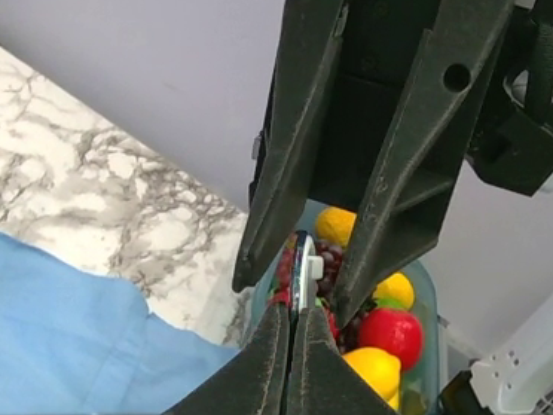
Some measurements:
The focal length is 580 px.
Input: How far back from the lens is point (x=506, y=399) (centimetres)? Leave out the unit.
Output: 56.9
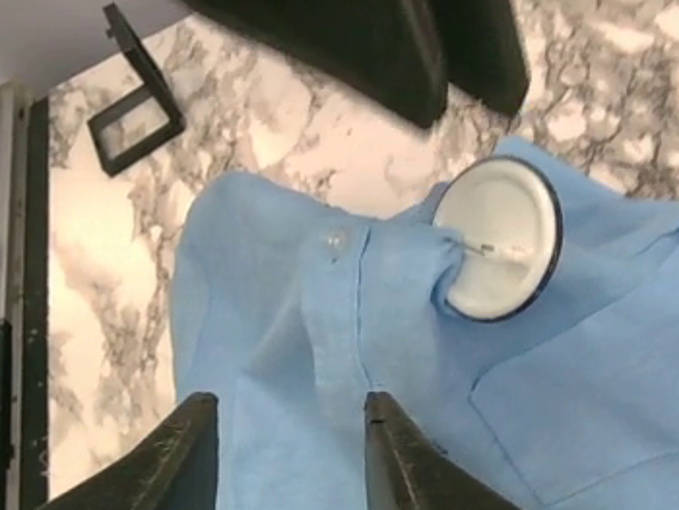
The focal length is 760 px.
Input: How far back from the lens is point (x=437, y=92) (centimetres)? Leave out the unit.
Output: 17.4
